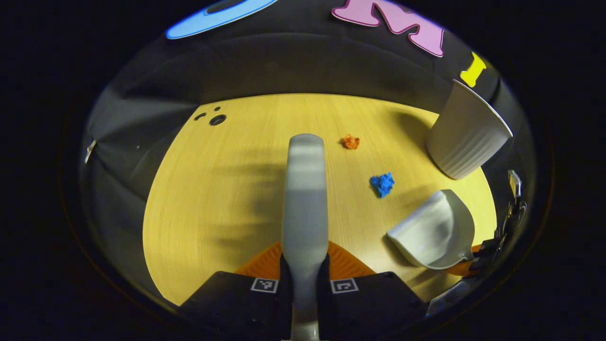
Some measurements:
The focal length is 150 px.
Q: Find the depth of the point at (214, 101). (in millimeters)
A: 447 mm
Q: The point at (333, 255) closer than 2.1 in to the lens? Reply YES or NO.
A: NO
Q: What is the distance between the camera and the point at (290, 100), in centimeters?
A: 44.0 cm
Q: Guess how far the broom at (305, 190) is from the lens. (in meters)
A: 0.121 m
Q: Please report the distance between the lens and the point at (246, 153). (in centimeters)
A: 31.0 cm
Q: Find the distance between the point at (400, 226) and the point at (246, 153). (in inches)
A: 13.4 in
